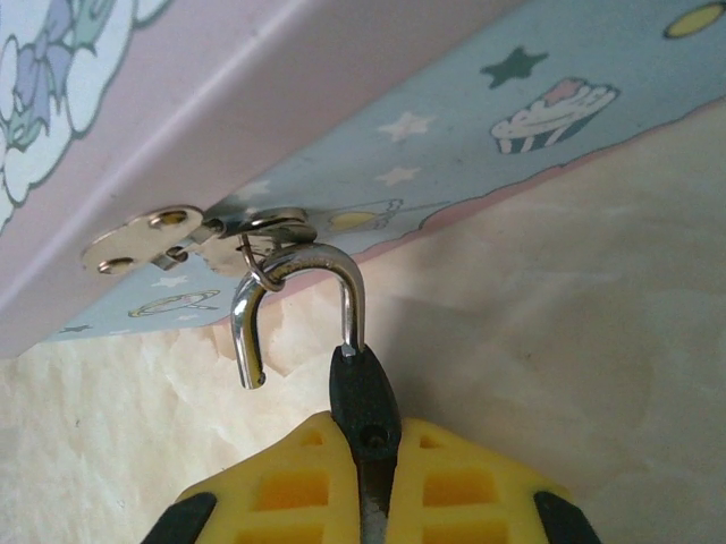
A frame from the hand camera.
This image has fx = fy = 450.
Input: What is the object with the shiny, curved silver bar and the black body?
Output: It is an open padlock.
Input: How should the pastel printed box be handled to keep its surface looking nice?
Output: Gently, without scratching the print
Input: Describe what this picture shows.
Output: A yellow and black gripper holds an open padlock at the metal latch of a pastel box decorated with stars and a cupcake, above a beige surface.
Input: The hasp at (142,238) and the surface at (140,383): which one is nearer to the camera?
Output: hasp at (142,238)
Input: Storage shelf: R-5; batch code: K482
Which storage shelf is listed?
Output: The storage shelf listed is R-5.
